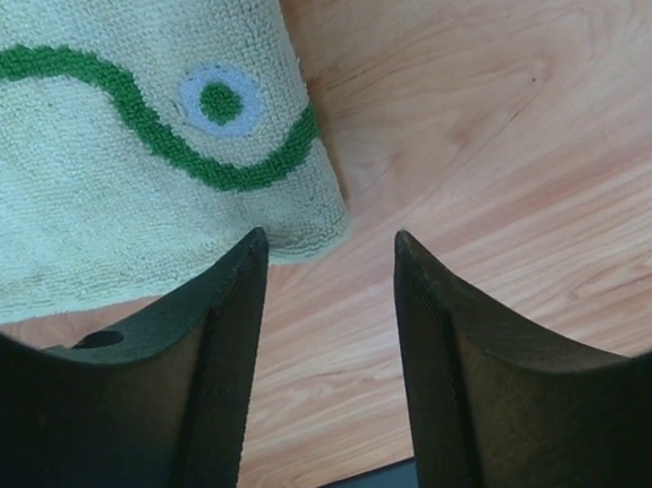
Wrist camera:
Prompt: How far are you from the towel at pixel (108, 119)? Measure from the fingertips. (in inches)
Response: 2.7 inches.

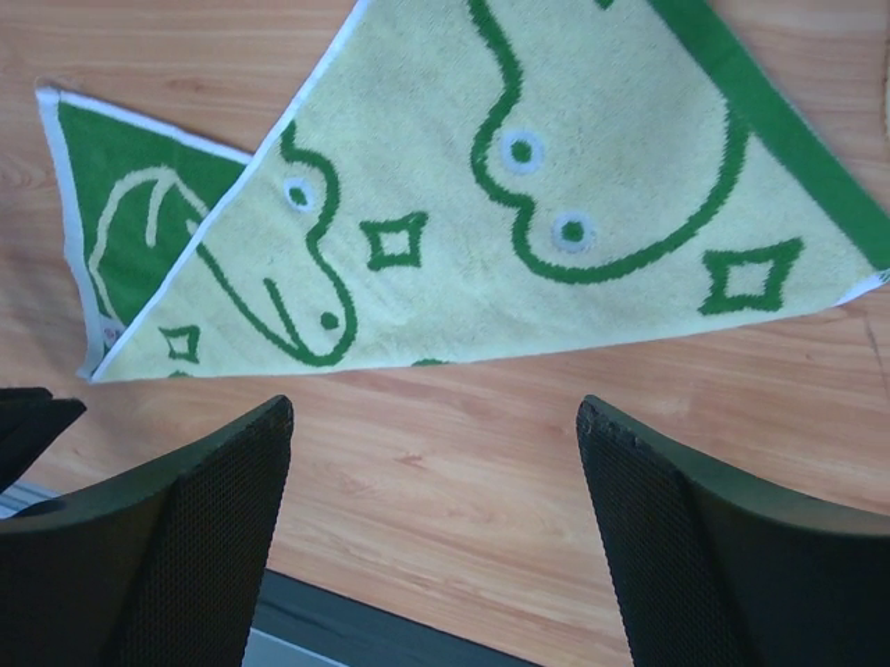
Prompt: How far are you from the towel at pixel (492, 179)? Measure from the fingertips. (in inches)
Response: 5.7 inches.

